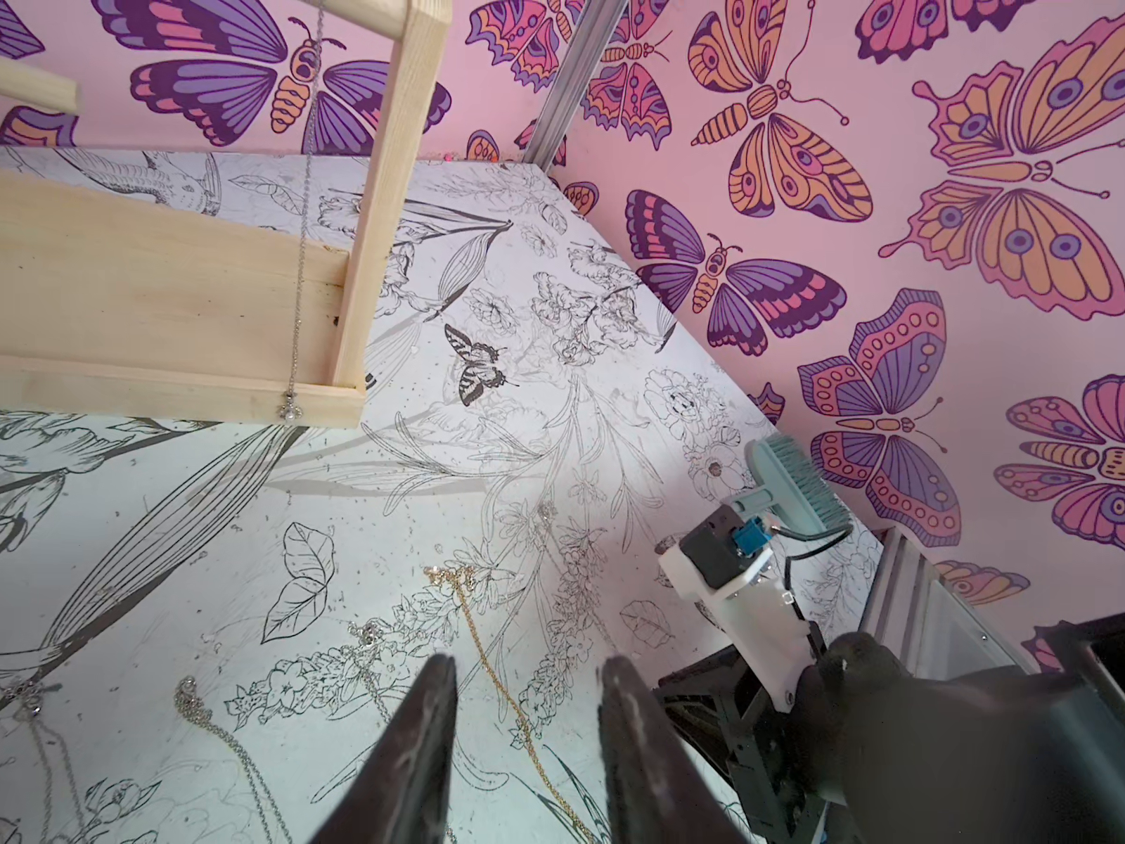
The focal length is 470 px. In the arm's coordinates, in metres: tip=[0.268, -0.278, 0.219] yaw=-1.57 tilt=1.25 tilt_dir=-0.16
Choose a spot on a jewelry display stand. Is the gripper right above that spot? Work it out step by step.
Jewelry display stand: pixel (98, 278)
Going straight down, the gripper lands at: (354, 797)
Offset right in the image: about -0.238 m
Offset up in the image: about 0.256 m
Image right, in the arm's axes = (cos(yaw), sin(yaw)) = (cos(-1.57), sin(-1.57)) = (0.001, -1.000)
Image up, in the arm's axes = (-sin(yaw), cos(yaw)) = (1.000, 0.001)
Move = offset right * image right + offset up * image up = -0.238 * (0.001, -1.000) + 0.256 * (1.000, 0.001) = (0.256, 0.238) m
New position = tip + move = (0.268, -0.278) + (0.256, 0.238) = (0.524, -0.040) m
Length of the move = sqrt(0.256^2 + 0.238^2) = 0.350 m
Lined up (within 0.02 m)? 0.350 >= 0.02, so no
